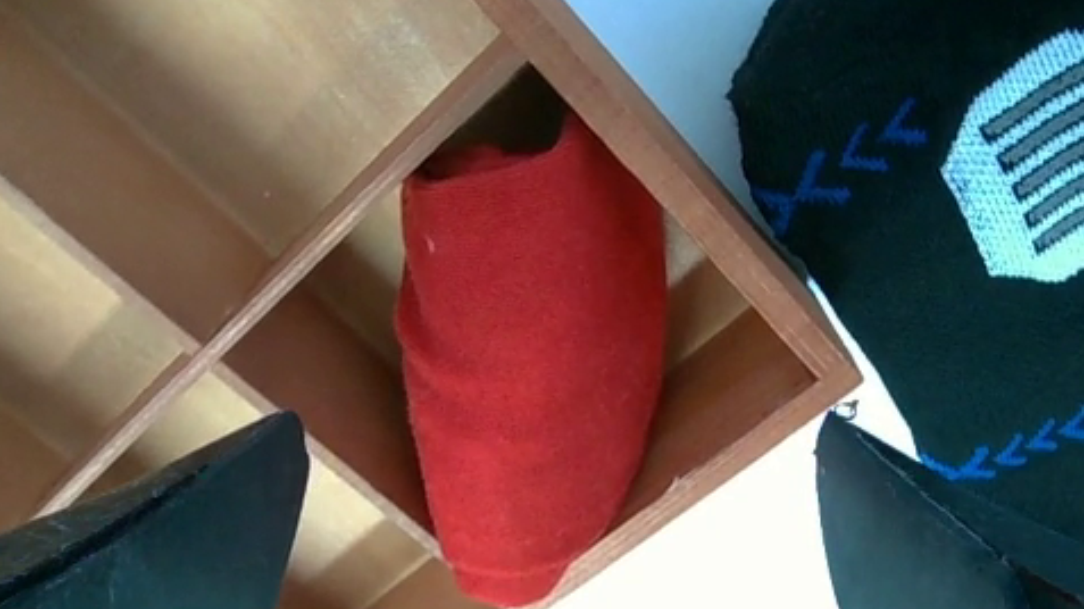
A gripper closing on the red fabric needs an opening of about 0.052 m.
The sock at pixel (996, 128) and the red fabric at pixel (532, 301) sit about 0.101 m from each other.
